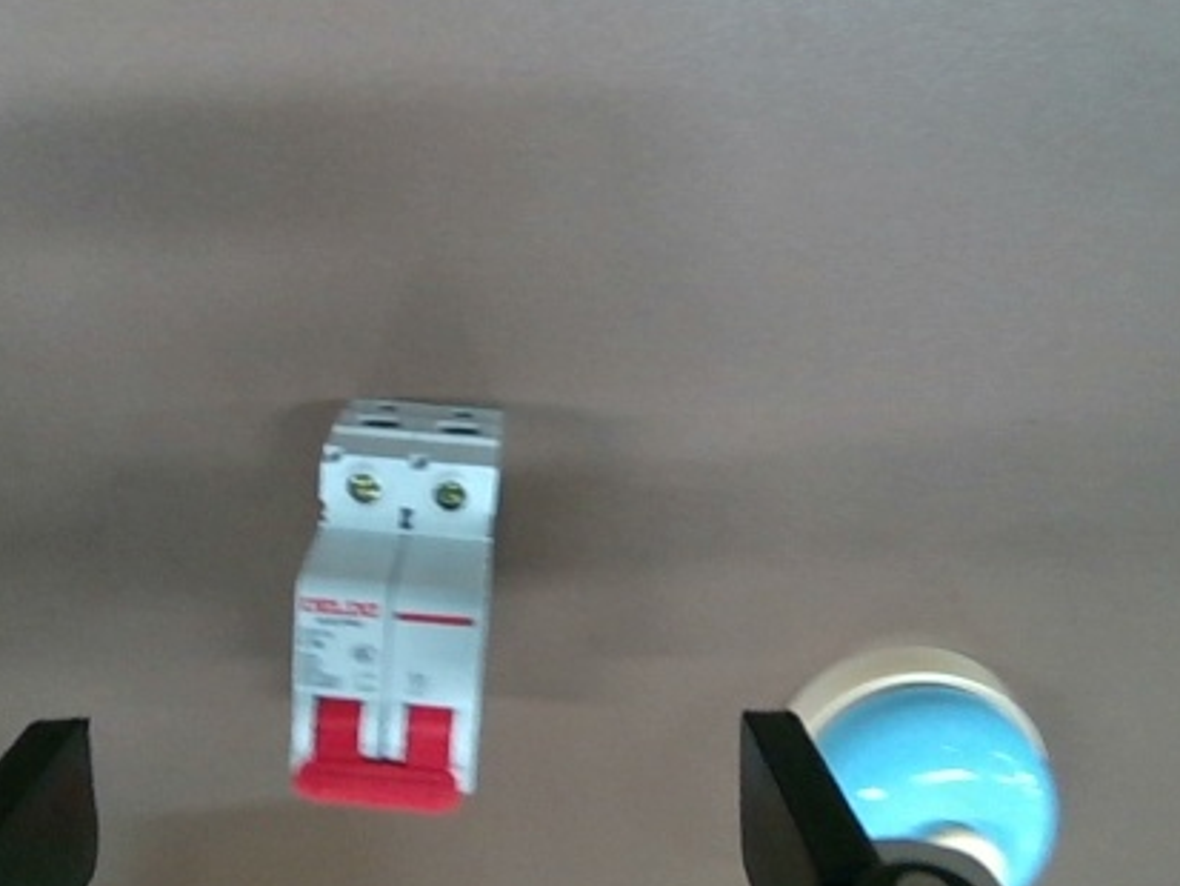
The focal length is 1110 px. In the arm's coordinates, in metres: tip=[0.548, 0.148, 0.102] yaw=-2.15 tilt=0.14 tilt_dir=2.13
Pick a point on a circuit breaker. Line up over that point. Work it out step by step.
Circuit breaker: pixel (401, 601)
Going straight down, the gripper lands at: (446, 578)
Error right in the image ≈ -0.009 m
Error up in the image ≈ -0.003 m
Image right, in the arm's axes = (cos(yaw), sin(yaw)) = (cos(-2.15), sin(-2.15)) = (-0.547, -0.837)
Image up, in the arm's axes = (-sin(yaw), cos(yaw)) = (0.837, -0.547)
Move = error right × image right + error up × image up = -0.009 × (-0.547, -0.837) + (-0.003) × (0.837, -0.547) = (0.002, 0.009) m
New position = tip + move = (0.548, 0.148) + (0.002, 0.009) = (0.550, 0.157) m
Length of the move = √(0.002² + 0.009²) = 0.009 m
Lined up already (within 0.02 m)? 0.009 < 0.02, so yes
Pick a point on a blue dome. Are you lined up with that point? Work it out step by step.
Blue dome: pixel (944, 761)
Going straight down, the gripper lands at: (446, 578)
Error right in the image ≈ 0.112 m
Error up in the image ≈ -0.061 m
Image right, in the arm's axes = (cos(yaw), sin(yaw)) = (cos(-2.15), sin(-2.15)) = (-0.547, -0.837)
Image up, in the arm's axes = (-sin(yaw), cos(yaw)) = (0.837, -0.547)
Move = error right × image right + error up × image up = 0.112 × (-0.547, -0.837) + (-0.061) × (0.837, -0.547) = (-0.112, -0.060) m
New position = tip + move = (0.548, 0.148) + (-0.112, -0.060) = (0.436, 0.088) m
Length of the move = √((-0.112)² + (-0.060)²) = 0.127 m
Lined up (within 0.02 m)? 0.127 ≥ 0.02, so no
